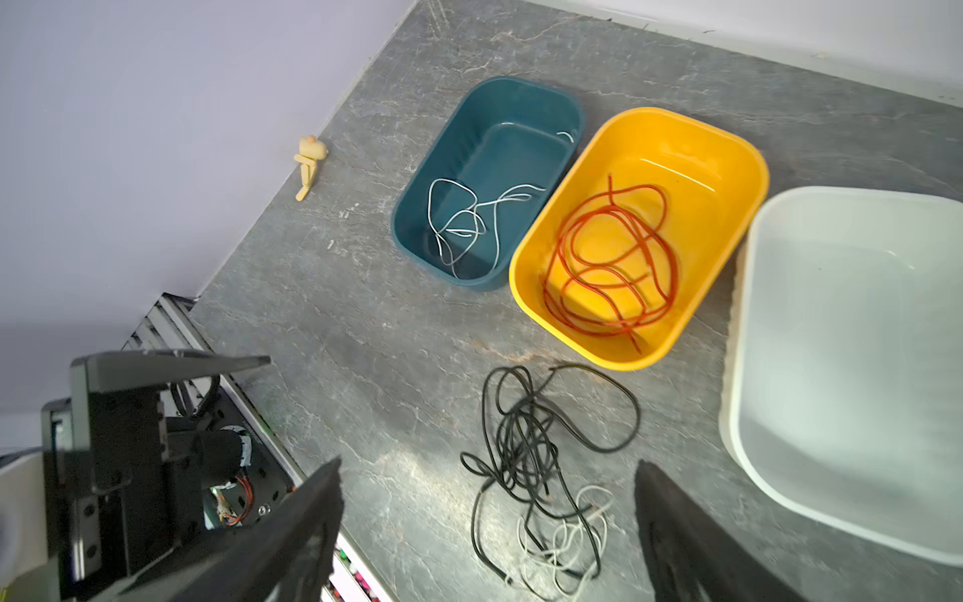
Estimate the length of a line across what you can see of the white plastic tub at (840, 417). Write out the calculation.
Real size ≈ 24.5 cm
Opposite edges: (841, 188), (841, 529)
Apparent size = 529 - 188 = 341 px
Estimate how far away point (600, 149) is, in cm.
37.4
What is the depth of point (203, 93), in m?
0.49
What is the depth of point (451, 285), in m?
0.43
